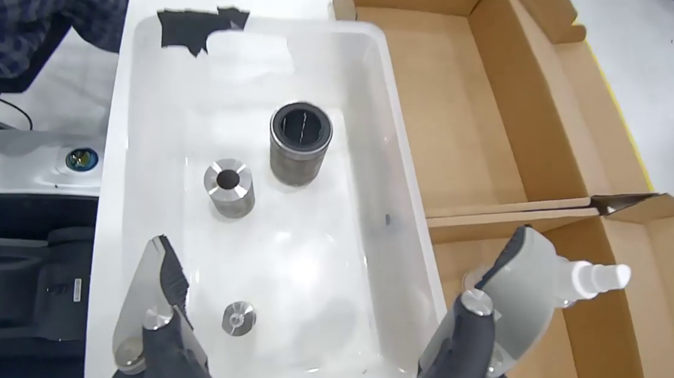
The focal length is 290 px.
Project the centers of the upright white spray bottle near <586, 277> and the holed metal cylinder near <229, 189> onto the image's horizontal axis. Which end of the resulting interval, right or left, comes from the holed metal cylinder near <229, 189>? left
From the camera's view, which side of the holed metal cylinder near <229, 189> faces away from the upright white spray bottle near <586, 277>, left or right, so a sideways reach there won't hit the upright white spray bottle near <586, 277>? left
